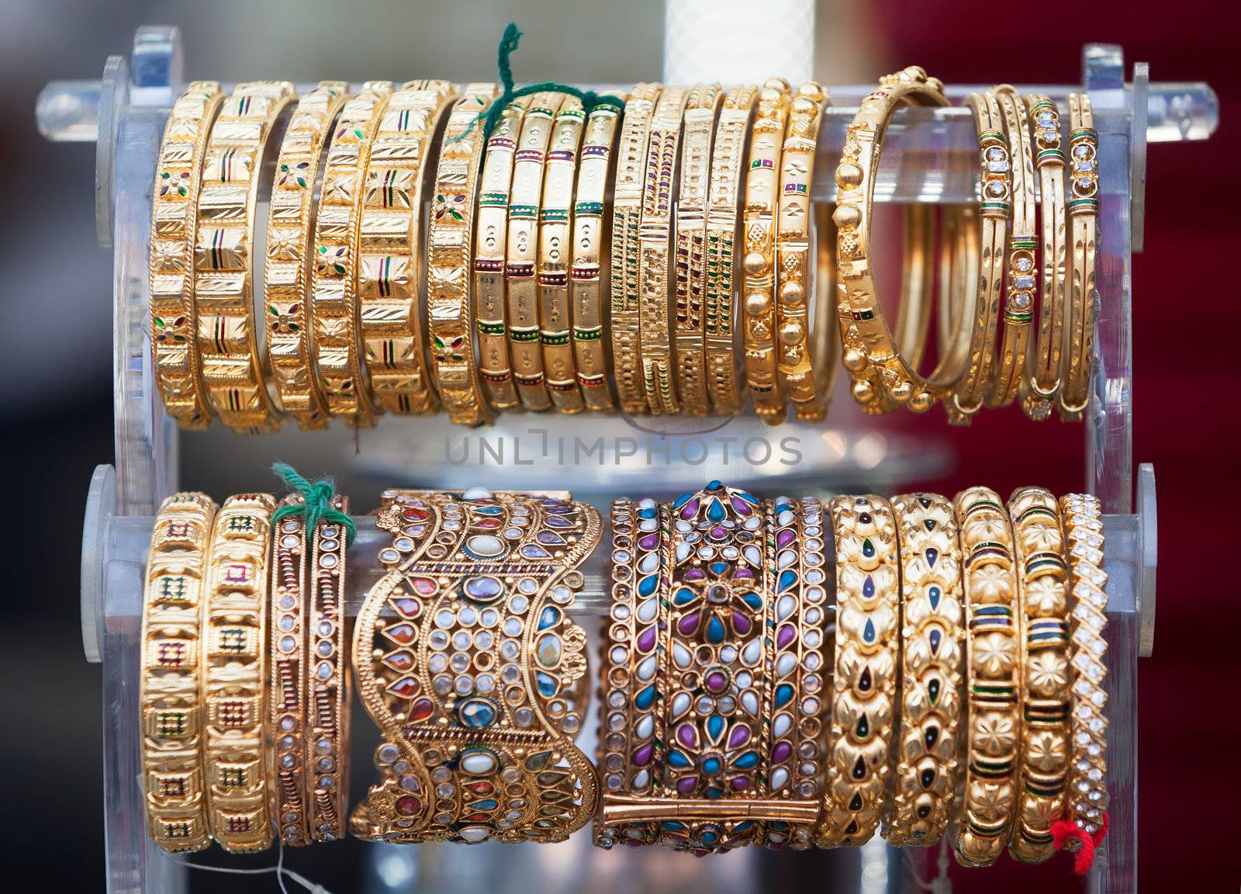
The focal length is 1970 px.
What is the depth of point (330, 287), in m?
0.38
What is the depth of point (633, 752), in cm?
36.7
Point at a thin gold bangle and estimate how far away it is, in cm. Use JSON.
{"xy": [175, 674], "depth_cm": 36.1}
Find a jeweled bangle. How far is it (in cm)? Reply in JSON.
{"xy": [1042, 673], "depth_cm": 36.0}
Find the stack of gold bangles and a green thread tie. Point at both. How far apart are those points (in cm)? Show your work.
Stack of gold bangles: at (603, 254), depth: about 38.7 cm
Green thread tie: at (527, 90), depth: about 39.5 cm
Gap in the image plane: about 3.7 cm
Depth gap = 39.5 - 38.7 = 0.8 cm
Straight-line distance = sqrt(gap in the image plane^2 + depth gap^2) = sqrt(3.7^2 + 0.8^2) = 3.8 cm
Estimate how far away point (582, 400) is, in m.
0.40
